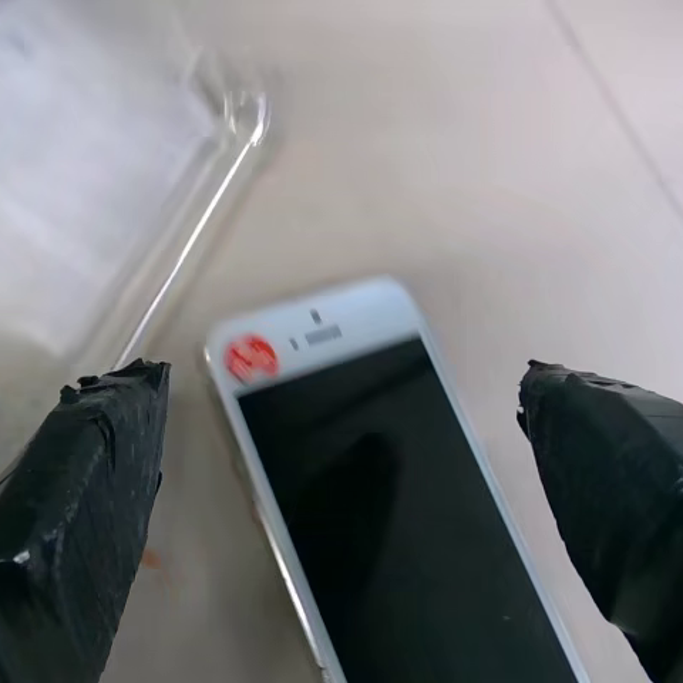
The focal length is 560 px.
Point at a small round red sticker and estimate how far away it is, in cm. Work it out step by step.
Location: (251, 356)
Edges: (225, 362), (273, 353)
Apparent size = √((273 - 225)² + (362 - 353)²) = 49 px
Actual size ≈ 1.1 cm
Depth = focal length · actual size / apparent size = 560 · 1.1 / 49 = 12.6 cm
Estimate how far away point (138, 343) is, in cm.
11.6
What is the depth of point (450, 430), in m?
0.129
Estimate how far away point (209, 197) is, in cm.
13.6
